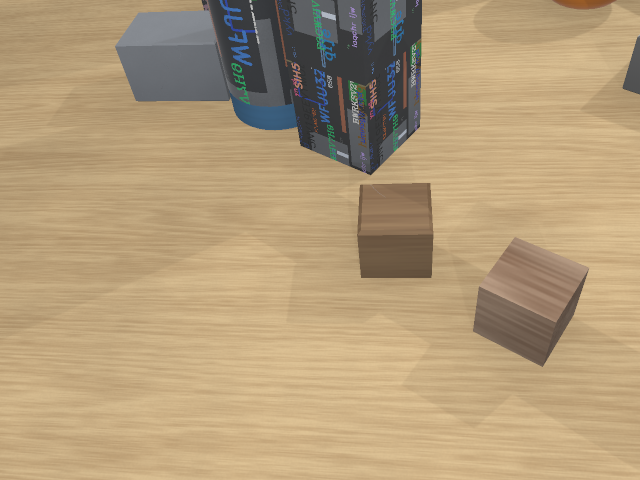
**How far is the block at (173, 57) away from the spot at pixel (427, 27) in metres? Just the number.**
0.158

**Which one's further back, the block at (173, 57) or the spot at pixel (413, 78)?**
block at (173, 57)

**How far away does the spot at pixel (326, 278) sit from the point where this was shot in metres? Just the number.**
0.254

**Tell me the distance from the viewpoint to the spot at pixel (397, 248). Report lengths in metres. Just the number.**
0.235

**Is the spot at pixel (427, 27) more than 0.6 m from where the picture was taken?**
no

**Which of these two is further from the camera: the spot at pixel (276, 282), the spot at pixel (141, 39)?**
spot at pixel (141, 39)

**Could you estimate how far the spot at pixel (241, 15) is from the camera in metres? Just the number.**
0.280

